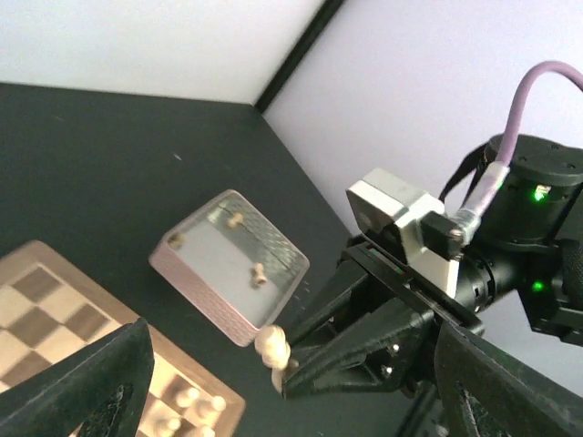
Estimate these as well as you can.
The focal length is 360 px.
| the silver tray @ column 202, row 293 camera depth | 44.1cm |
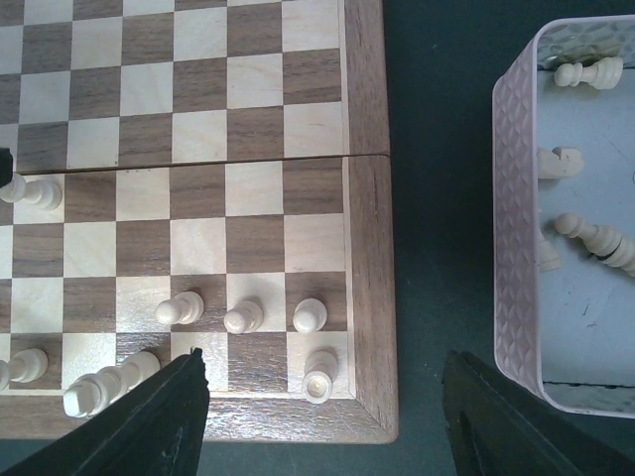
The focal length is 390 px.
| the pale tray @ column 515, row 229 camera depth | 18.2cm |
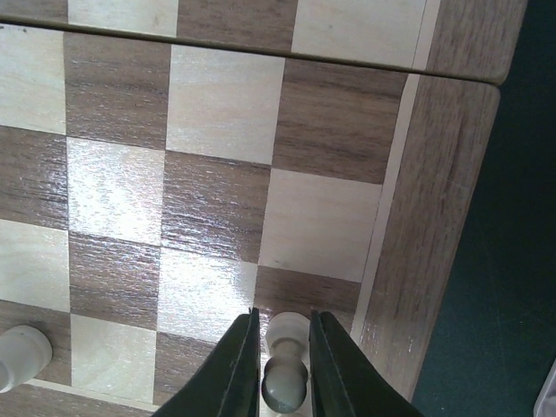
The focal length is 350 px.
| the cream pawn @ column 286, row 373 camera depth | 8.4cm |
